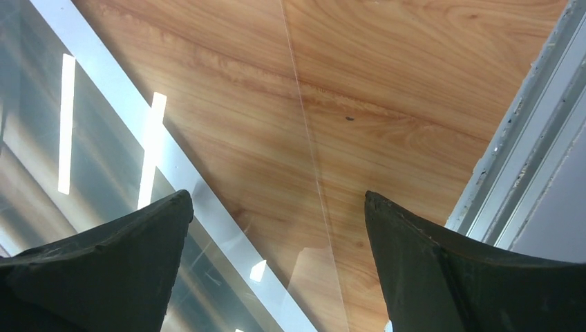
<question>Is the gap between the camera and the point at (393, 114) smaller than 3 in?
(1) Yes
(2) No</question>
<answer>(2) No</answer>
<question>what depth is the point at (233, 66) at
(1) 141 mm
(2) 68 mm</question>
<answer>(1) 141 mm</answer>
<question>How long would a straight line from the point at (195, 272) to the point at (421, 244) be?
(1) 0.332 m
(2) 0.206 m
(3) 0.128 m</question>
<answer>(3) 0.128 m</answer>
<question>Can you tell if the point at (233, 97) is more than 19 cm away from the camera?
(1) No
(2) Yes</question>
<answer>(1) No</answer>
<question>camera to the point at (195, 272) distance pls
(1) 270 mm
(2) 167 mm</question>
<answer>(2) 167 mm</answer>
